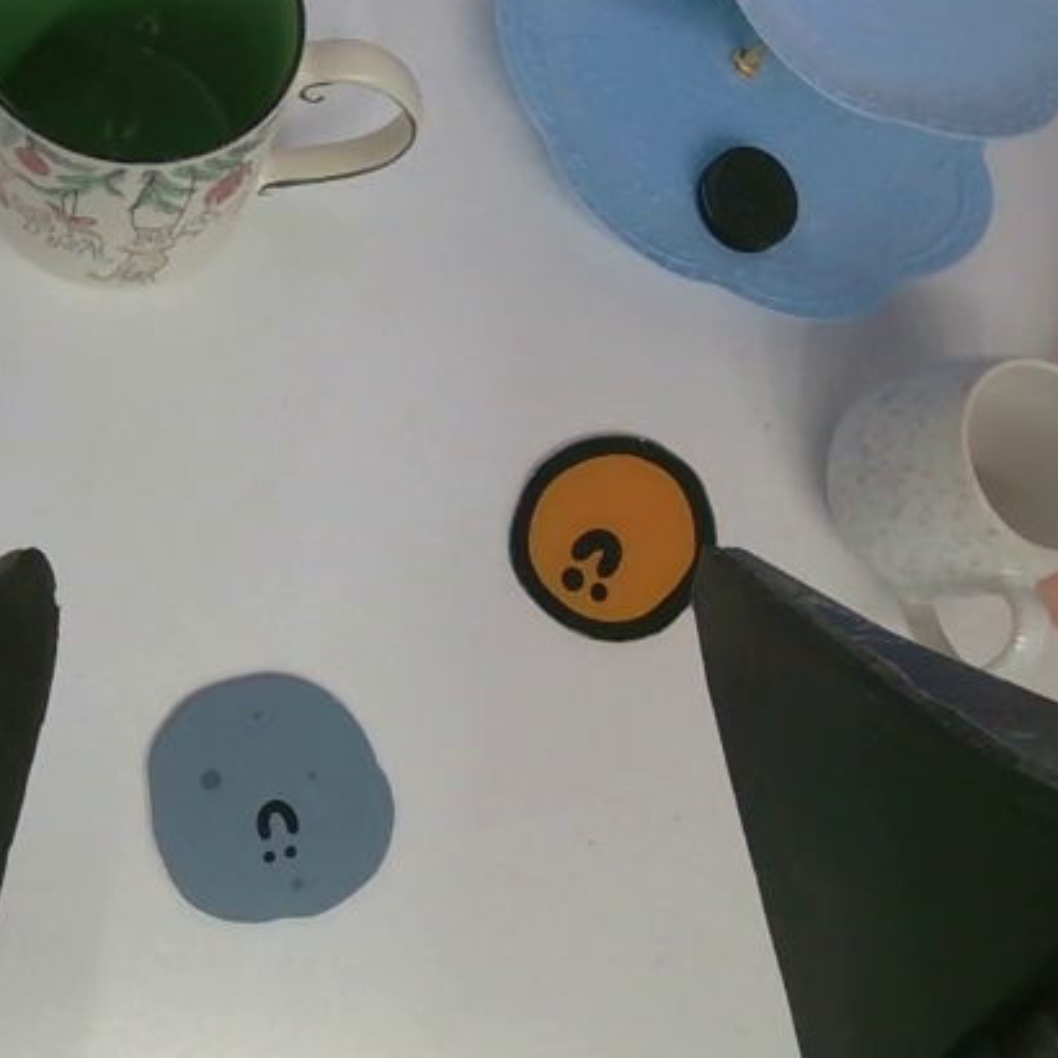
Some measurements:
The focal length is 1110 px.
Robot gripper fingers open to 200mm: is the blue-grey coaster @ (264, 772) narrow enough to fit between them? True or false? true
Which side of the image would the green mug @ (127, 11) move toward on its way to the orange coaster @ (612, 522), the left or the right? right
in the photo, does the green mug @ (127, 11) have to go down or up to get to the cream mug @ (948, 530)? down
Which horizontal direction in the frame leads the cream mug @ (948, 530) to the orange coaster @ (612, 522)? left
